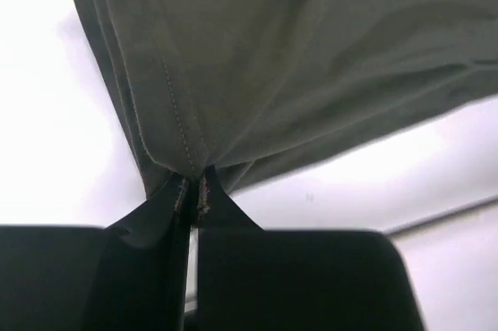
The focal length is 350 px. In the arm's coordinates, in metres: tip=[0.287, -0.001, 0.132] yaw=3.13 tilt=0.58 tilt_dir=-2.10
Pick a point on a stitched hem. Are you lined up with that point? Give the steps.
Stitched hem: pixel (180, 112)
Where the gripper would land: (157, 94)
Offset right in the image ≈ 0.014 m
Offset up in the image ≈ -0.013 m
Image right, in the arm's axes = (cos(yaw), sin(yaw)) = (cos(3.13), sin(3.13)) = (-1.000, 0.012)
Image up, in the arm's axes = (-sin(yaw), cos(yaw)) = (-0.012, -1.000)
Move = offset right × image right + offset up × image up = 0.014 × (-1.000, 0.012) + (-0.013) × (-0.012, -1.000) = (-0.014, 0.013) m
New position = tip + move = (0.287, -0.001) + (-0.014, 0.013) = (0.273, 0.012) m
Length of the move = √((-0.014)² + 0.013²) = 0.019 m
Lined up (within 0.02 m)? 0.019 < 0.02, so yes
